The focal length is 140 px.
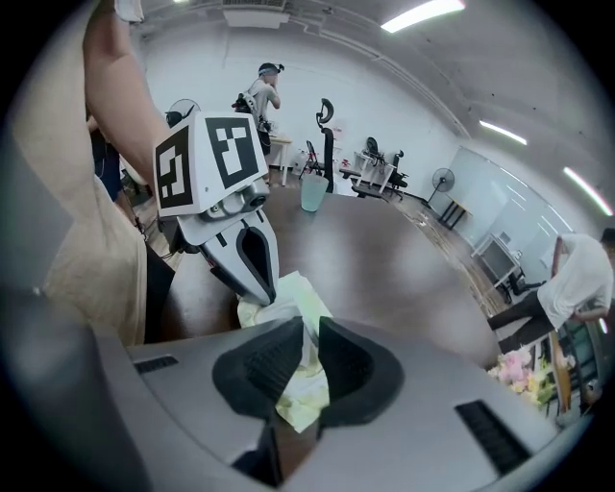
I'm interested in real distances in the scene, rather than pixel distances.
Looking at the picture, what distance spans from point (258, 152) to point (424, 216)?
4.26 meters

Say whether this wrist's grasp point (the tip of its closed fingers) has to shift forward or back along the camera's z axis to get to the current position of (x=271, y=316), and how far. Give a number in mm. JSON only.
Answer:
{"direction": "forward", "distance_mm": 48}

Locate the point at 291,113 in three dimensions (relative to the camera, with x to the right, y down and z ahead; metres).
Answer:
(-0.372, -2.551, 2.206)

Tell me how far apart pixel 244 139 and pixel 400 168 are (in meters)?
4.60

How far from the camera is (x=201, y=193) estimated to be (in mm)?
74

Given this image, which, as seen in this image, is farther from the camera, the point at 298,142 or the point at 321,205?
the point at 298,142

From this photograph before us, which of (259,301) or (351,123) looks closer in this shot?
(259,301)

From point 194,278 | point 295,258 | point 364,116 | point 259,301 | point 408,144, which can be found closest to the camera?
point 259,301

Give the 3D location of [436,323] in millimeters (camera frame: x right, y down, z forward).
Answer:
(285, 175, 243)

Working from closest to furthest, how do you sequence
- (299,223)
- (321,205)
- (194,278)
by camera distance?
(194,278) → (299,223) → (321,205)

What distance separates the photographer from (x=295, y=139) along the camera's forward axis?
255.9cm

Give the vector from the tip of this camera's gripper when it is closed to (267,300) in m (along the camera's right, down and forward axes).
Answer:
(-0.043, 0.010, 0.051)

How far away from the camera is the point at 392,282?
1.013 feet

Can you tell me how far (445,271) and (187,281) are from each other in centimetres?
69.9

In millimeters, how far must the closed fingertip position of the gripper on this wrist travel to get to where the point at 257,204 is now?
113

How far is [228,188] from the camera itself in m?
0.10

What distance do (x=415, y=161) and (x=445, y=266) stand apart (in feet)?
14.74

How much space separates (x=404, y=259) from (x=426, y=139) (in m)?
4.75

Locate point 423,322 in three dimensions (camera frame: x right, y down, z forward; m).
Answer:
(0.239, 0.163, 0.242)

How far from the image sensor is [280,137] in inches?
78.77

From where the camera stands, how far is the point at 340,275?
0.969 ft

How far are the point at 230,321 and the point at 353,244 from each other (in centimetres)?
32.4

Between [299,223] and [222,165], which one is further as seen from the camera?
[299,223]

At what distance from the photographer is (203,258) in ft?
0.81

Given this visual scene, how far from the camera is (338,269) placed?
0.31m

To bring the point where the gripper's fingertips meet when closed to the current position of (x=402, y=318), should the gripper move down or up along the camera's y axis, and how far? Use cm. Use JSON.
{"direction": "down", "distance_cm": 9.2}

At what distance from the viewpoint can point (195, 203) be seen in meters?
0.07
